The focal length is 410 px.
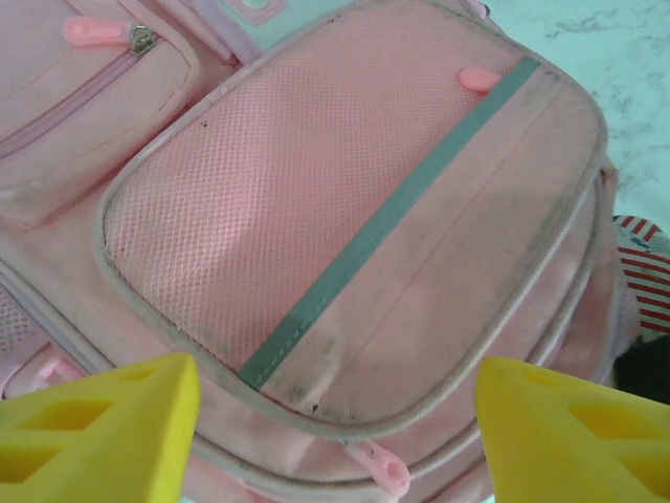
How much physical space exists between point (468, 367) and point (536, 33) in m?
0.366

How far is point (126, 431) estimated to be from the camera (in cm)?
6.5

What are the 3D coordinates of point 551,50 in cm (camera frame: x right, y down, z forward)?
(19.8, -18.1, 36.9)

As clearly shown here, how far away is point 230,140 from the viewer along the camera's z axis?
0.165 m

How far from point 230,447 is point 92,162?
0.124 meters

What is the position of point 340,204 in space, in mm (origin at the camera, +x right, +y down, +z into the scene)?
(3, -18, 165)

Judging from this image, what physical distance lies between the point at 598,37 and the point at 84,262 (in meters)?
0.463

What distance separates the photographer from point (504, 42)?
0.217 meters

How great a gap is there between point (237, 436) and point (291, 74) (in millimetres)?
153

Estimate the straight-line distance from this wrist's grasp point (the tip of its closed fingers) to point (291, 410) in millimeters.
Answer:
43

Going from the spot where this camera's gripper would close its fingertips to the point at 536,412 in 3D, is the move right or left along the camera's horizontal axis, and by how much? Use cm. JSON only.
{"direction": "right", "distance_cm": 3.3}

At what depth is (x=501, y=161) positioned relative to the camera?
0.564ft

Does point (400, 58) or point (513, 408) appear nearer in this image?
point (513, 408)

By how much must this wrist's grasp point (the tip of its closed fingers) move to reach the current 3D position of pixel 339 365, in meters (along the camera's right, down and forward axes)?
(0.001, 0.008, 0.040)

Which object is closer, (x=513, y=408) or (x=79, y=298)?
(x=513, y=408)

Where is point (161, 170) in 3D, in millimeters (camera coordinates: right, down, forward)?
(-65, -30, 155)

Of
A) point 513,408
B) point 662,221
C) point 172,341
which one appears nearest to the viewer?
point 513,408

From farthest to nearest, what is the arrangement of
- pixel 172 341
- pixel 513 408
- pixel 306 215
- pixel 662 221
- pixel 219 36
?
pixel 662 221, pixel 219 36, pixel 306 215, pixel 172 341, pixel 513 408

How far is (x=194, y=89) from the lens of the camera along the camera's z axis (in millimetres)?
186

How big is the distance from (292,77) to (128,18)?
8.5 cm

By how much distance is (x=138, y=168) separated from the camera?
6.09 inches

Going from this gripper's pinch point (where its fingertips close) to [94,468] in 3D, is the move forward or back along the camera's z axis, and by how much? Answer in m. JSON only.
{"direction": "back", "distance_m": 0.038}

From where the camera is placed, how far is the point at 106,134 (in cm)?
16.8

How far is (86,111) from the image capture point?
6.73 inches

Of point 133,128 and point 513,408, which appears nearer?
point 513,408

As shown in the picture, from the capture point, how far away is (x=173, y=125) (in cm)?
16.4

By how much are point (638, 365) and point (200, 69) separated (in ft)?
0.893
